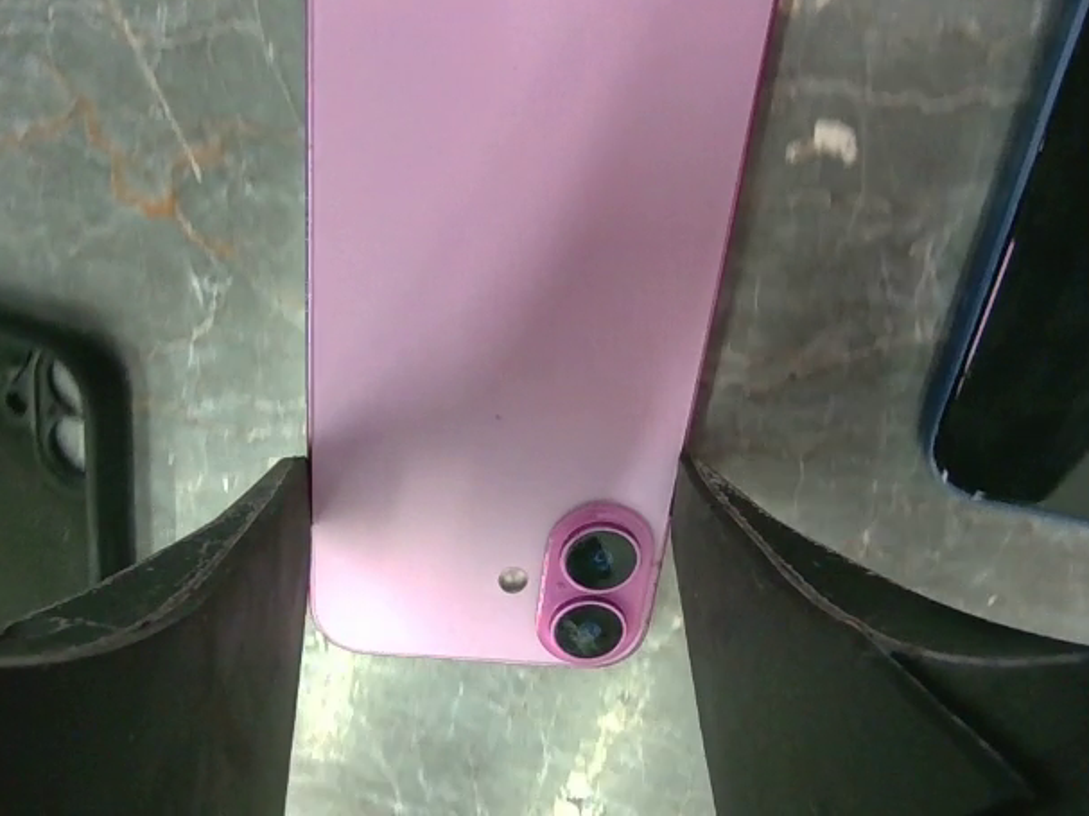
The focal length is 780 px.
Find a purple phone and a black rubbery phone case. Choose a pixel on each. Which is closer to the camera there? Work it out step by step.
Purple phone: pixel (531, 97), depth ≈ 12.1 cm
Black rubbery phone case: pixel (2, 524), depth ≈ 21.5 cm
Comparison: 12.1 < 21.5
Closer: purple phone
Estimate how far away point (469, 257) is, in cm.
13.0
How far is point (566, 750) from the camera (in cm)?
19.1
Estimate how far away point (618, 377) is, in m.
0.138
